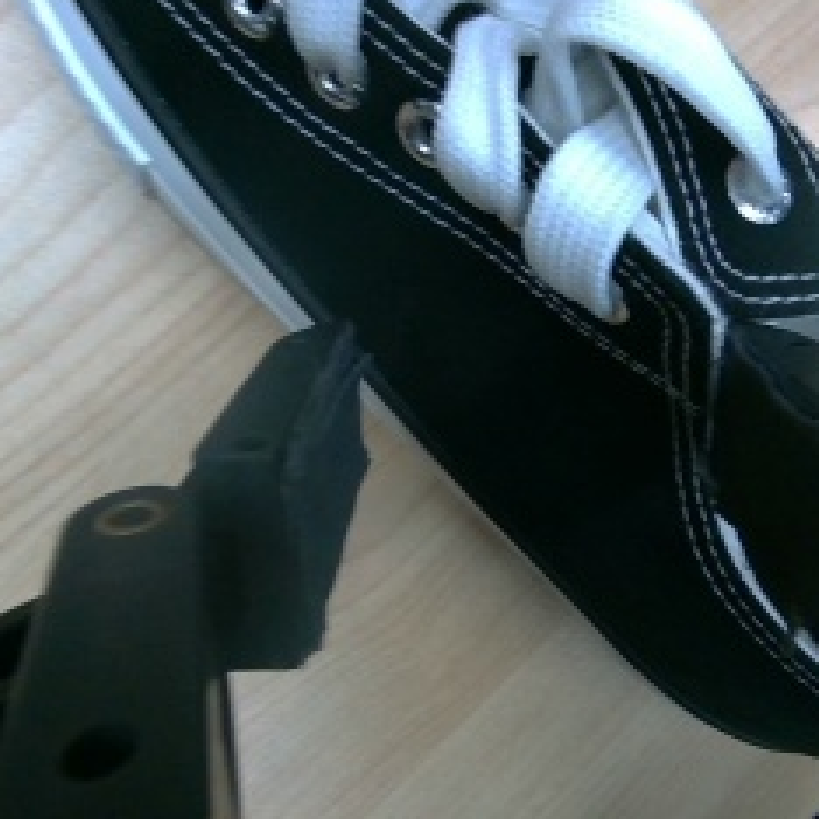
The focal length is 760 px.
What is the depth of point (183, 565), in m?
0.067
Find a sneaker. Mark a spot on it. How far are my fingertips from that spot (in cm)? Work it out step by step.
Where the fingertips would meet: pixel (559, 442), depth ≈ 11.2 cm
Sneaker: pixel (488, 166), depth ≈ 10.2 cm
Forward = object depth − fingertip depth = 10.2 − 11.2 = -1.0 cm
Right of the fingertips ≈ -1.0 cm
Down from the fingertips ≈ -3.8 cm
Distance = √(forward² + right² + down²) = √((-1.0)² + (-1.0)² + (-3.8)²) = 4.1 cm
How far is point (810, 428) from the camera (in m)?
0.083
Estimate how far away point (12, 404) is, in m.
0.141
